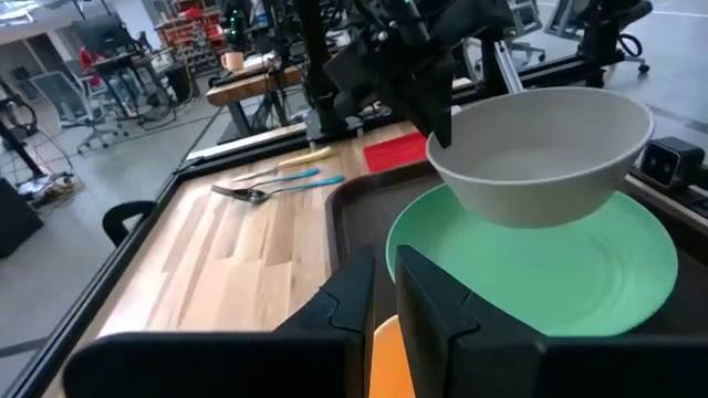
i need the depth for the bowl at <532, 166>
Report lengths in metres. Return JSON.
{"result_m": 0.34}
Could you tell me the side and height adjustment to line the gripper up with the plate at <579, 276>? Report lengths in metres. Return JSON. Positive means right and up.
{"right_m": 0.20, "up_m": -0.13}
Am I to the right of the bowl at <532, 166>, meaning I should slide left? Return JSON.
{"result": false}
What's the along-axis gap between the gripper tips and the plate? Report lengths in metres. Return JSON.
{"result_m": 0.20}
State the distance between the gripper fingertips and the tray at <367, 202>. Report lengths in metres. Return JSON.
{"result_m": 0.44}
